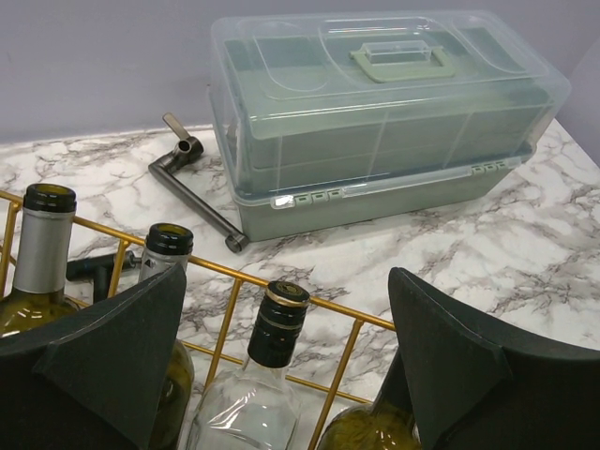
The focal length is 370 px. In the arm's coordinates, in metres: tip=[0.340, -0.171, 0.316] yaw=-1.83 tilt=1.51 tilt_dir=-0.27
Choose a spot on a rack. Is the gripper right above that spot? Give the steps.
Rack: at (126, 239)
Spot straight below the gripper: (273, 349)
Offset right in the image ≈ -0.105 m
Offset up in the image ≈ 0.072 m
Image right, in the arm's axes = (cos(yaw), sin(yaw)) = (cos(-1.83), sin(-1.83)) = (-0.256, -0.967)
Image up, in the arm's axes = (-sin(yaw), cos(yaw)) = (0.967, -0.256)
Move = offset right × image right + offset up × image up = -0.105 × (-0.256, -0.967) + 0.072 × (0.967, -0.256) = (0.097, 0.083) m
Target = tip + move = (0.340, -0.171) + (0.097, 0.083) = (0.437, -0.088) m
Length of the move = √(0.097² + 0.083²) = 0.128 m
Lined up (within 0.02 m)? 0.128 ≥ 0.02, so no
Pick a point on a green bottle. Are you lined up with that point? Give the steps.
Green bottle: at (170, 241)
Spot straight below the gripper: (273, 349)
Offset right in the image ≈ -0.066 m
Offset up in the image ≈ 0.052 m
Image right, in the arm's axes = (cos(yaw), sin(yaw)) = (cos(-1.83), sin(-1.83)) = (-0.256, -0.967)
Image up, in the arm's axes = (-sin(yaw), cos(yaw)) = (0.967, -0.256)
Move = offset right × image right + offset up × image up = -0.066 × (-0.256, -0.967) + 0.052 × (0.967, -0.256) = (0.067, 0.051) m
Target = tip + move = (0.340, -0.171) + (0.067, 0.051) = (0.407, -0.120) m
Length of the move = √(0.067² + 0.051²) = 0.084 m
Lined up (within 0.02 m)? 0.084 ≥ 0.02, so no
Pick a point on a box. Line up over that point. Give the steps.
Box: at (352, 117)
Spot straight below the gripper: (273, 349)
Offset right in the image ≈ 0.068 m
Offset up in the image ≈ 0.232 m
Image right, in the arm's axes = (cos(yaw), sin(yaw)) = (cos(-1.83), sin(-1.83)) = (-0.256, -0.967)
Image up, in the arm's axes = (-sin(yaw), cos(yaw)) = (0.967, -0.256)
Move = offset right × image right + offset up × image up = 0.068 × (-0.256, -0.967) + 0.232 × (0.967, -0.256) = (0.207, -0.125) m
Target = tip + move = (0.340, -0.171) + (0.207, -0.125) = (0.547, -0.296) m
Length of the move = √(0.207² + (-0.125)²) = 0.242 m
Lined up before the move (within 0.02 m)? 0.242 ≥ 0.02, so no
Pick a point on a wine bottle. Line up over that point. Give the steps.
Wine bottle: at (36, 302)
Spot straight below the gripper: (273, 349)
Offset right in the image ≈ -0.157 m
Offset up in the image ≈ 0.031 m
Image right, in the arm's axes = (cos(yaw), sin(yaw)) = (cos(-1.83), sin(-1.83)) = (-0.256, -0.967)
Image up, in the arm's axes = (-sin(yaw), cos(yaw)) = (0.967, -0.256)
Move = offset right × image right + offset up × image up = -0.157 × (-0.256, -0.967) + 0.031 × (0.967, -0.256) = (0.070, 0.144) m
Target = tip + move = (0.340, -0.171) + (0.070, 0.144) = (0.410, -0.027) m
Length of the move = √(0.070² + 0.144²) = 0.160 m
Lined up before the move (within 0.02 m)? 0.160 ≥ 0.02, so no
